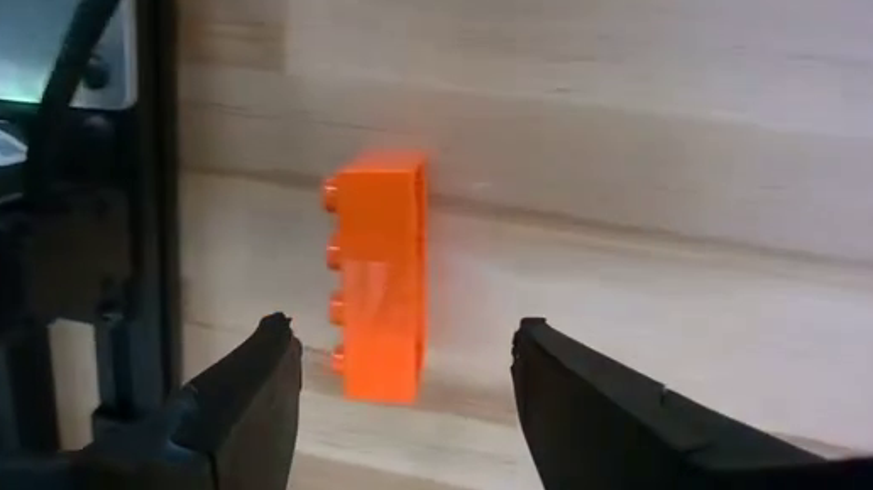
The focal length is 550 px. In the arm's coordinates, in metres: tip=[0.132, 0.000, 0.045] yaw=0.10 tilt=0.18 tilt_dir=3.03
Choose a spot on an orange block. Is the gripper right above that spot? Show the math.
Orange block: pixel (374, 195)
Going straight down, the gripper lands at: (420, 283)
Gap right in the image: about -0.012 m
Gap up in the image: about 0.022 m
Image right, in the arm's axes = (cos(yaw), sin(yaw)) = (cos(0.10), sin(0.10)) = (0.995, 0.100)
Image up, in the arm's axes = (-sin(yaw), cos(yaw)) = (-0.100, 0.995)
Move = gap right * image right + gap up * image up = -0.012 * (0.995, 0.100) + 0.022 * (-0.100, 0.995) = (-0.014, 0.021) m
New position = tip + move = (0.132, 0.000) + (-0.014, 0.021) = (0.118, 0.021) m
Distance to move = sqrt((-0.014)^2 + 0.021^2) = 0.025 m
Lined up (within 0.02 m)? 0.025 >= 0.02, so no
